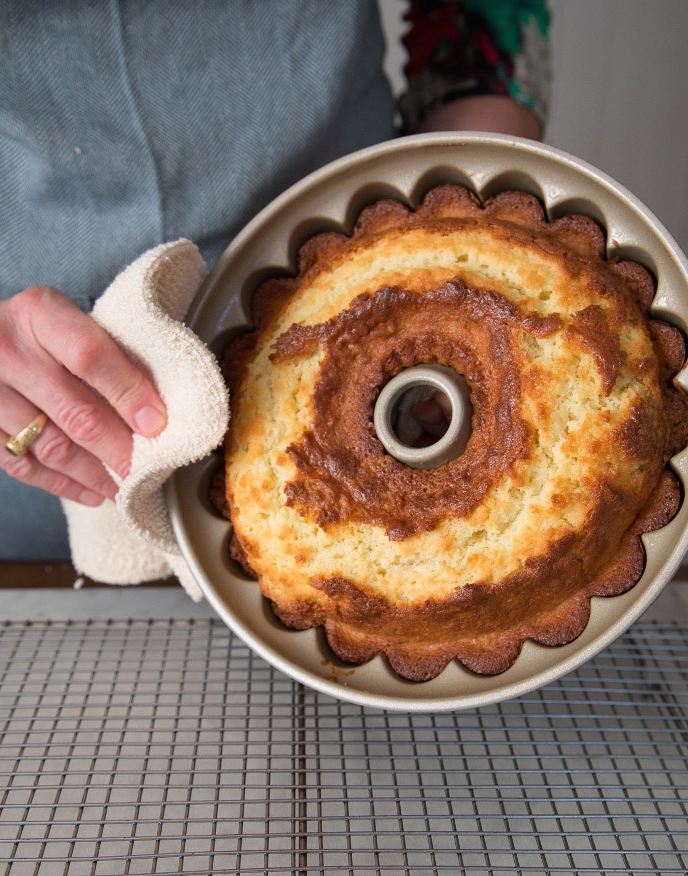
1. From where this photo was taken, how far away is the baked cake in pan at <517, 452>? Answer in a sentence.
The baked cake in pan at <517, 452> is at a depth of 46.5 cm.
2. Tell me the distance between the camera and the folded cloth. Answer in a sentence.
Measured from the camera, the folded cloth is 49.0 cm away.
3. Identify the one closer to the camera: the spot at <315, 135> or the spot at <671, 298>. Answer in a sentence.
For the spot at <315, 135> versus the spot at <671, 298>, closer to the camera is the spot at <671, 298>.
4. does the center tube of pan at <427, 389> sit further than 70 cm away from the lens
Yes or no?
no
5. Judging from the image, how far is the center tube of pan at <427, 389> from the folded cloth at <183, 437>? Answer in a sentence.
The real-world distance between the center tube of pan at <427, 389> and the folded cloth at <183, 437> is approximately 11.7 cm.
6. Could you tell me how far apart the baked cake in pan at <517, 452> and the spot at <671, 298> really are? Answer in a sentence.
Between the baked cake in pan at <517, 452> and the spot at <671, 298>, the distance is 10.3 cm.
7. Give me the depth of the spot at <496, 215>. Answer in a sentence.
The distance from the camera to the spot at <496, 215> comes out to 51.6 cm.
